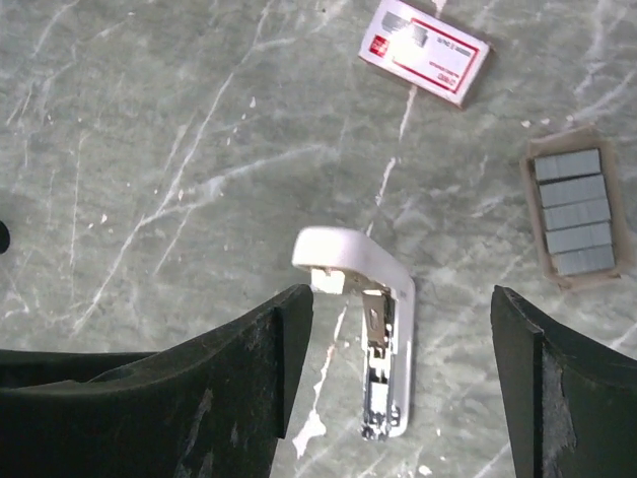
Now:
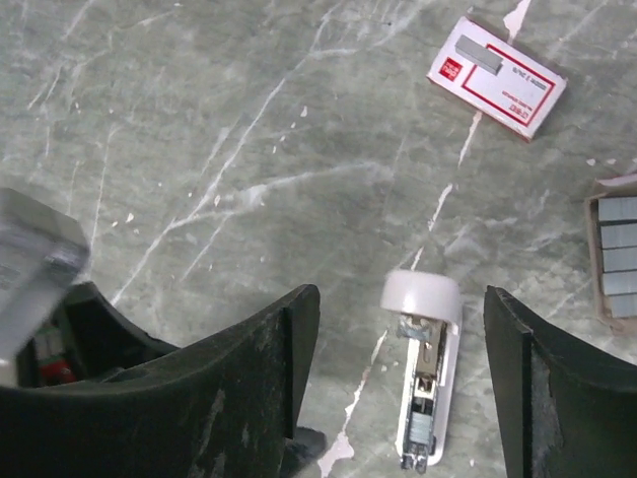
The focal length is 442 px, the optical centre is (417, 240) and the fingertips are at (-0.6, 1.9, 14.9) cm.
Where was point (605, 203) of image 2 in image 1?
[541, 162]
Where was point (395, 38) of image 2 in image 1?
[329, 23]
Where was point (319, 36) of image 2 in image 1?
[260, 29]
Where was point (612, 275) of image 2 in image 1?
[555, 233]
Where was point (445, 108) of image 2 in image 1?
[382, 85]
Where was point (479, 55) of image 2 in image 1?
[404, 29]
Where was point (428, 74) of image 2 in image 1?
[359, 53]
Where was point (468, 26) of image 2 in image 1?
[392, 3]
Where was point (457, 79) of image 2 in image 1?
[387, 55]
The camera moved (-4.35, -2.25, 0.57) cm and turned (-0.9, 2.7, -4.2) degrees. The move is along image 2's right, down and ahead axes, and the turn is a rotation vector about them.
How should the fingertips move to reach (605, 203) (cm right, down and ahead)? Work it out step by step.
Match in image 1: (541, 162)
Lens distortion: small
With the camera's turn undone = (541, 162) rotated by (0.9, -2.7, 4.2) degrees = (525, 164)
Parallax in x = 525 - 605 = -80 px
Pixels from centre = 525 - 417 = 108 px
Depth = (focal length × move right - pixels from centre × move ahead) / parallax = (442 × (-4.35) - 108 × 0.57) / (-80) = (-1922.7 - 61.56) / (-80) = -1984.26 / (-80) = 24.8 cm
Right of the camera = (x - centre x) × depth / focal length = (605 - 417) × 24.8 / 442 = 10.5 cm
Down from the camera = (y - centre y) × depth / focal length = (203 - 240) × 24.8 / 442 = -2.1 cm
Offset = (right, down, depth) - fingertips = (10.5, -2.1, 24.8) - (-0.6, 1.9, 14.9) = (11.1, -4.0, 9.9) cm
Is that point where the fingertips would close? no
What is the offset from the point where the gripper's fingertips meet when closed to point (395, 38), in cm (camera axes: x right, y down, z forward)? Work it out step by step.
Match in image 1: (329, 23)
Lens distortion: small
With the camera's turn undone = (329, 23) rotated by (0.9, -2.7, 4.2) degrees = (323, 5)
Parallax in x = 323 - 395 = -72 px
Pixels from centre = 323 - 417 = -94 px
Depth = (focal length × move right - pixels from centre × move ahead) / parallax = (442 × (-4.35) - (-94) × 0.57) / (-72) = (-1922.7 - (-53.58)) / (-72) = -1869.12 / (-72) = 26.0 cm
Right of the camera = (x - centre x) × depth / focal length = (395 - 417) × 26.0 / 442 = -1.3 cm
Down from the camera = (y - centre y) × depth / focal length = (38 - 240) × 26.0 / 442 = -11.9 cm
Offset = (right, down, depth) - fingertips = (-1.3, -11.9, 26.0) - (-0.6, 1.9, 14.9) = (-0.7, -13.8, 11.1) cm
Is that point where the fingertips would close? no
